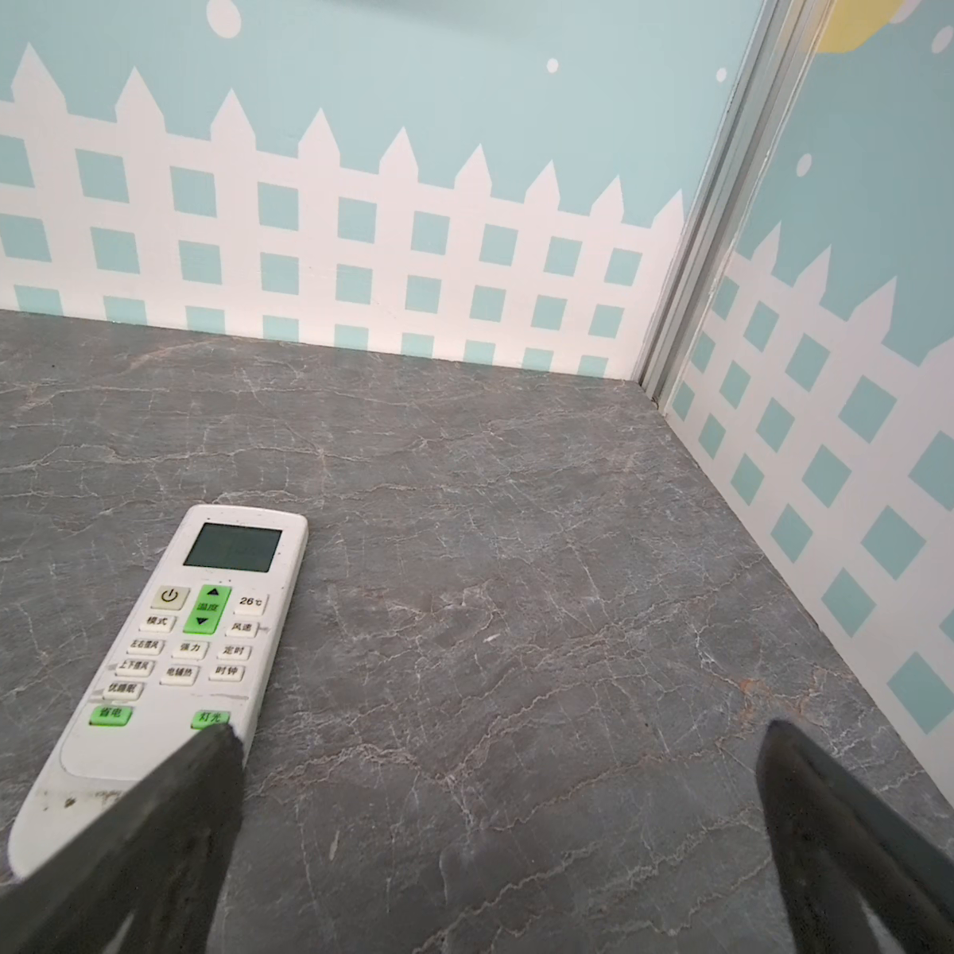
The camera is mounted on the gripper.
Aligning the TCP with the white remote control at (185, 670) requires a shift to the left.
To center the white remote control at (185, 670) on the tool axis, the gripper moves 11 cm left and 6 cm down.
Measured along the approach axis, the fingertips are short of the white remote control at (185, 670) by 8 cm.
